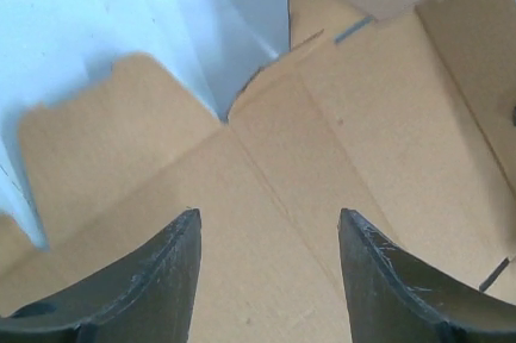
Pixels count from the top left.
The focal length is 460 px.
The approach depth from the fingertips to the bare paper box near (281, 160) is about 2.5 in.
